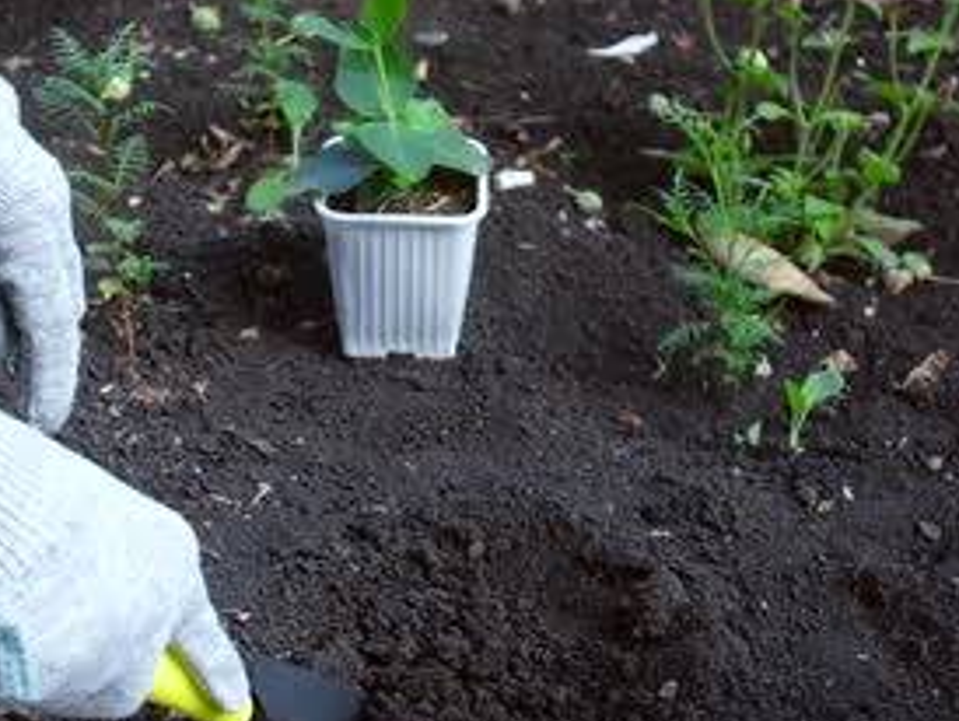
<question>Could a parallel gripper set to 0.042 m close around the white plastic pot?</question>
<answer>no</answer>
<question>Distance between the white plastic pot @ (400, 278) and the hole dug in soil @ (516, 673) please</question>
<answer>about 0.22 m</answer>
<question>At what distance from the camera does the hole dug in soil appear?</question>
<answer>about 1.15 m</answer>
